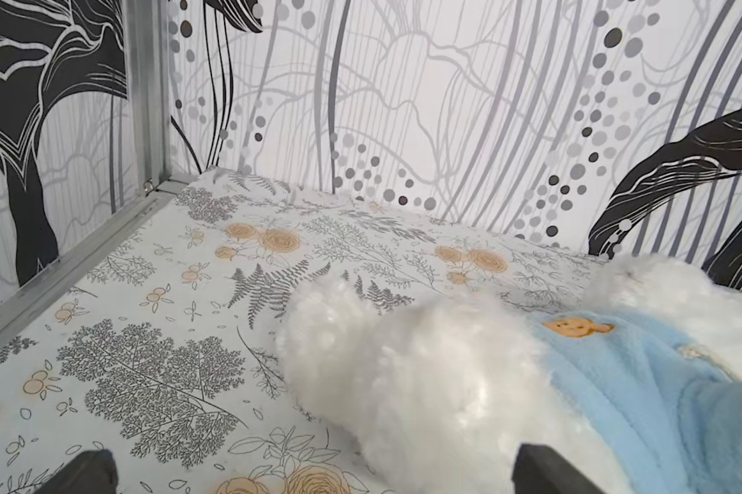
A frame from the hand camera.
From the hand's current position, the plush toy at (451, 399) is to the right.
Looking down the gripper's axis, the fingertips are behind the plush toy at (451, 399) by 3 centimetres.
